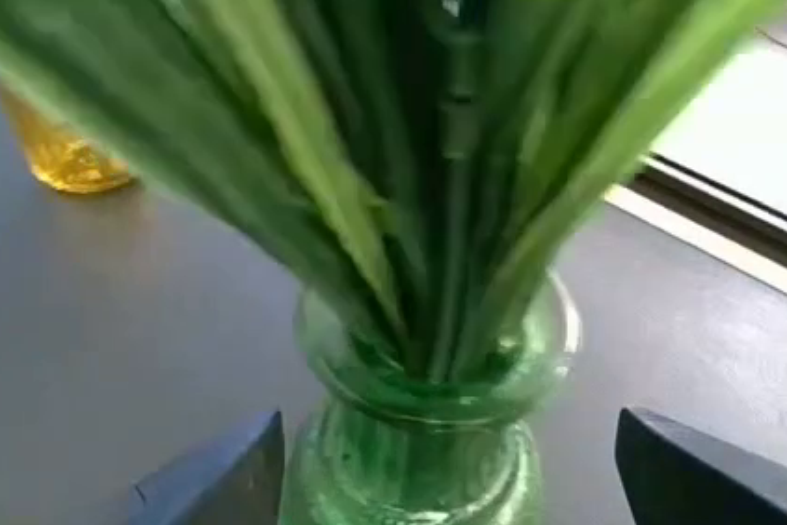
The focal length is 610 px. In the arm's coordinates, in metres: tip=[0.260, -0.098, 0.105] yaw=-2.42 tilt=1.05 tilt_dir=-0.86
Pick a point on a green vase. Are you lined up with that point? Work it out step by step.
Green vase: pixel (425, 498)
Going straight down, the gripper lands at: (467, 433)
Gap right in the picture: about -0.006 m
Gap up in the picture: about 0.000 m
Picture right, in the arm's axes = (cos(yaw), sin(yaw)) = (cos(-2.42), sin(-2.42)) = (-0.751, -0.661)
Picture up, in the arm's axes = (-sin(yaw), cos(yaw)) = (0.661, -0.751)
Move = gap right * picture right + gap up * picture up = -0.006 * (-0.751, -0.661) + 0.000 * (0.661, -0.751) = (0.005, 0.004) m
Target = tip + move = (0.260, -0.098) + (0.005, 0.004) = (0.265, -0.094) m
Length of the move = sqrt(0.005^2 + 0.004^2) = 0.006 m
Lined up (within 0.02 m)? 0.006 < 0.02, so yes
